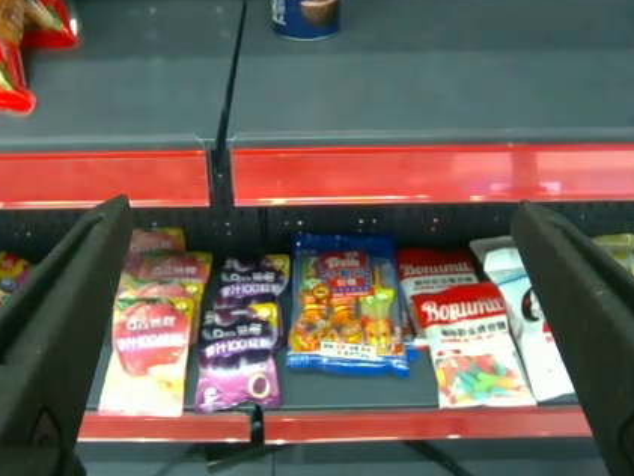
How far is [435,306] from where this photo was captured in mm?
695

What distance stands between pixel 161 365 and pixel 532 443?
2.579 ft

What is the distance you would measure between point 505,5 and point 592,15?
0.277ft

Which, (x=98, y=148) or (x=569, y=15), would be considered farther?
(x=569, y=15)

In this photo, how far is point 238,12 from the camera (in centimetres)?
51.5

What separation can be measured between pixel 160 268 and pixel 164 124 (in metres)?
0.438

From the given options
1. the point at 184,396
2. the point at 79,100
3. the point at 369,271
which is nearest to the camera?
the point at 79,100

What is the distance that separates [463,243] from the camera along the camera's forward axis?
0.821 m

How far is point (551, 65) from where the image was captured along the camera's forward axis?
1.411 feet

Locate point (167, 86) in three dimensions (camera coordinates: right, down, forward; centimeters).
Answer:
(-12.3, -12.4, 40.0)

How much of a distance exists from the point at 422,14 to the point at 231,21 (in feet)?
0.641

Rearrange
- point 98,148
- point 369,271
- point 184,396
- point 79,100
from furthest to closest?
point 369,271 → point 184,396 → point 79,100 → point 98,148

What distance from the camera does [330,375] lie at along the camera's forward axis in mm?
652

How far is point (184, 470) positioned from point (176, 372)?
0.398m

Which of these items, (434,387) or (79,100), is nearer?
(79,100)

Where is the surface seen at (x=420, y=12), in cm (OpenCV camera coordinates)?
(10.6, -23.1, 51.3)

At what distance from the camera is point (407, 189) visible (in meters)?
0.348

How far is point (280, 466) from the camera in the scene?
3.127 ft

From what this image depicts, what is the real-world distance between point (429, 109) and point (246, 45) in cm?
19.2

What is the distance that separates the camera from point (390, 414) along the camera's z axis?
2.065ft

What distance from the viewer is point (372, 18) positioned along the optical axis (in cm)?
50.3

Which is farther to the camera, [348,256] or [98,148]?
[348,256]

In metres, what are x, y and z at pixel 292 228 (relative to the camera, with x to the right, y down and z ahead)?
(-0.039, -0.014, 0.783)
